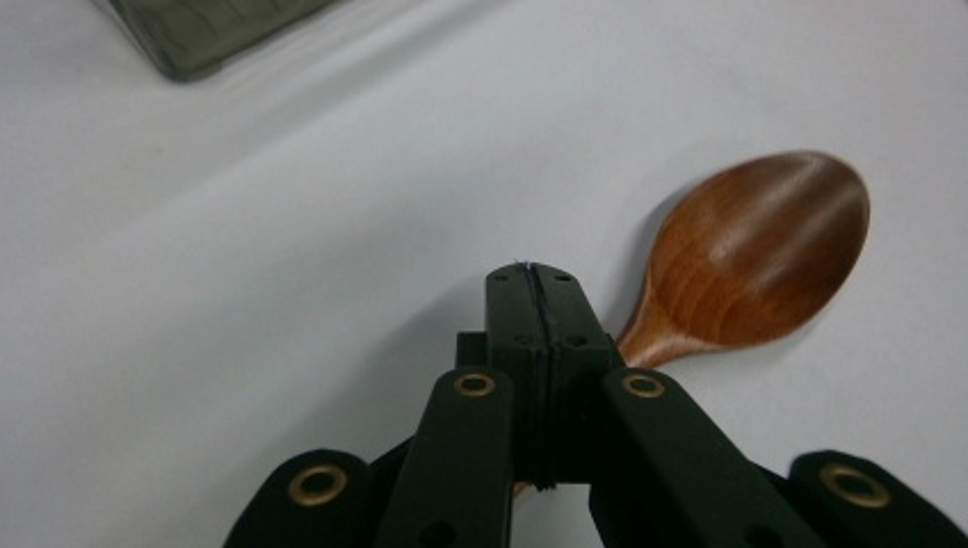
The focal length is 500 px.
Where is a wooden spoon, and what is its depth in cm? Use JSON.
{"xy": [747, 259], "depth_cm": 11.4}
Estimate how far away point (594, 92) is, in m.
0.156
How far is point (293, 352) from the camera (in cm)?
11.8
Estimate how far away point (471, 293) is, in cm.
12.7
